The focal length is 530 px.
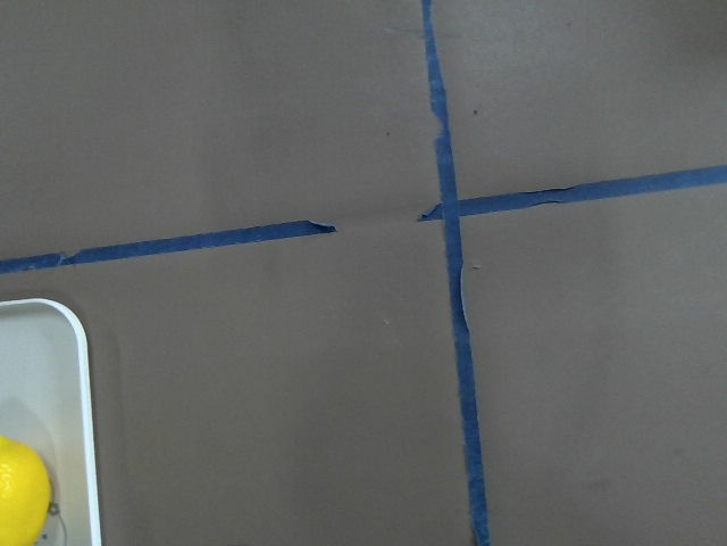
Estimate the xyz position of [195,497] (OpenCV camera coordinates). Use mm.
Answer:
(-113, 151, 350)

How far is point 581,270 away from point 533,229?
0.121 feet

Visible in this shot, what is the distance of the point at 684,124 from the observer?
0.304m

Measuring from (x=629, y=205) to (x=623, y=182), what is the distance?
0.014m

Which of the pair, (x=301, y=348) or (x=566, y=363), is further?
(x=301, y=348)

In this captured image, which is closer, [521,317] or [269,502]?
[521,317]

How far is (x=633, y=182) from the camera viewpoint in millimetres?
309

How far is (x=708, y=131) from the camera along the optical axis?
302 mm

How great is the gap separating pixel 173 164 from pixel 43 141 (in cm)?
10.3

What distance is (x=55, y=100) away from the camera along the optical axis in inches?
14.74

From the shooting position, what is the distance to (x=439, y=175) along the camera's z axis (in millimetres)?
327

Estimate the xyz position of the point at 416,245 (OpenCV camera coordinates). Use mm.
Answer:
(32, -16, 329)

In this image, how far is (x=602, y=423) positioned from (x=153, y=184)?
0.325 metres

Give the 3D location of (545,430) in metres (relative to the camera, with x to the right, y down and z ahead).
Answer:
(0.108, 0.095, 0.314)

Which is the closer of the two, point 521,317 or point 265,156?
point 521,317

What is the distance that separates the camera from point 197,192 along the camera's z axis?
354mm

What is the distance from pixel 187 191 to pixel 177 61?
0.294ft

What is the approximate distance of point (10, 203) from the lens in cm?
37.9

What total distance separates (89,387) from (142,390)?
39mm

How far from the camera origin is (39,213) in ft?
1.228

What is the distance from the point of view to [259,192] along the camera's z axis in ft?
1.138
